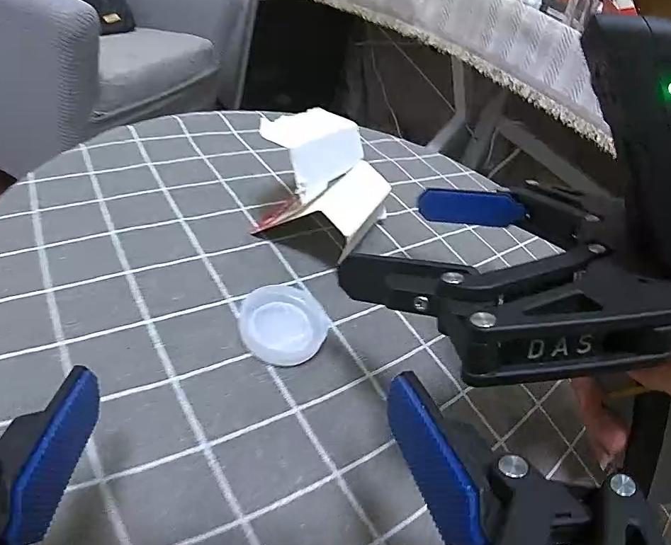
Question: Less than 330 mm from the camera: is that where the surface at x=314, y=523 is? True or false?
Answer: True.

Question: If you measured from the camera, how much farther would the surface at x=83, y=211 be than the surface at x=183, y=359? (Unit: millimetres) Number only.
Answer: 43

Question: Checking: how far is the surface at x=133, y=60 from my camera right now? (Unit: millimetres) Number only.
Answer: 832

